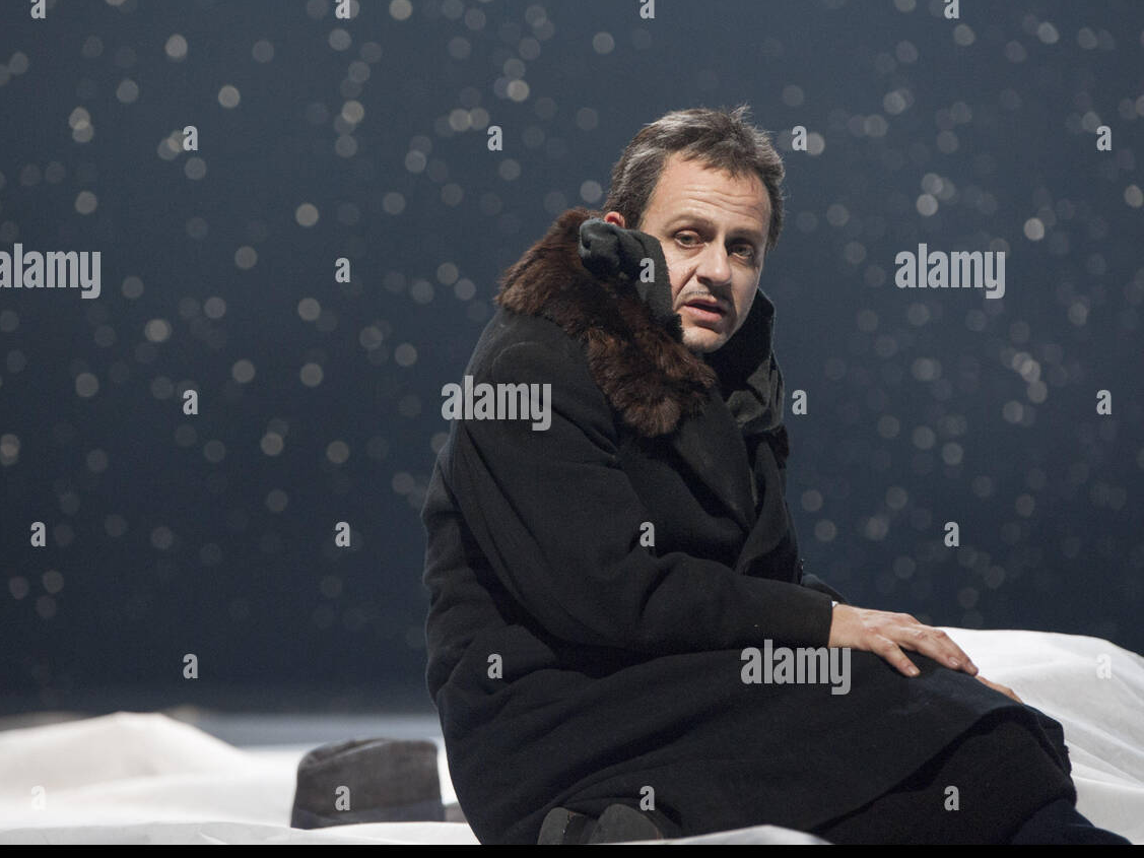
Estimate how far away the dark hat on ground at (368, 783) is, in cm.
582.3
